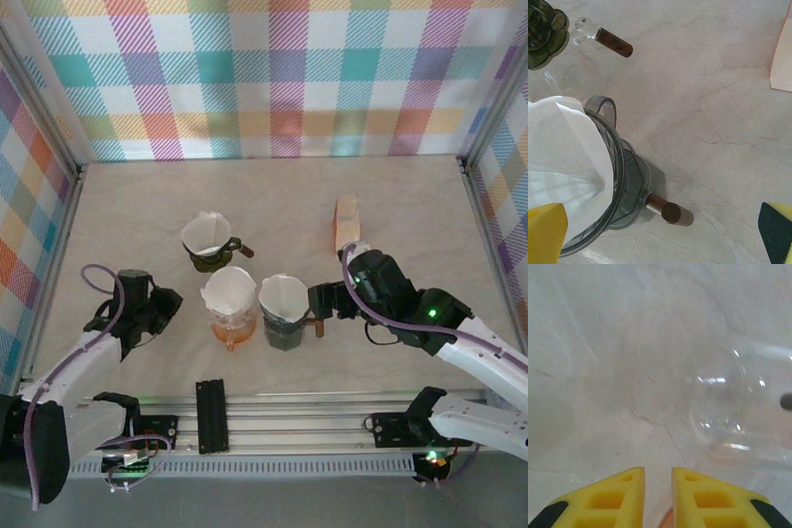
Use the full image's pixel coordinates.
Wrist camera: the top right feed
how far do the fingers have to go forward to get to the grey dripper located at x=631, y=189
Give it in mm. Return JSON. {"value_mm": 97}
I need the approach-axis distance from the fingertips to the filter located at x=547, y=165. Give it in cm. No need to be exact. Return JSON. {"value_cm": 8}
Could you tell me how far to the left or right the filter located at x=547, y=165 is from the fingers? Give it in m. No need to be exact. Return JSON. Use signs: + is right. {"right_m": -0.10}
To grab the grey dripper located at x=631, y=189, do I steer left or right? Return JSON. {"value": "left"}
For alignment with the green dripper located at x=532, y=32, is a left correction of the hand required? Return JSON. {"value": true}
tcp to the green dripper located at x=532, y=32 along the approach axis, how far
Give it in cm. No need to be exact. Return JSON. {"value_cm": 21}
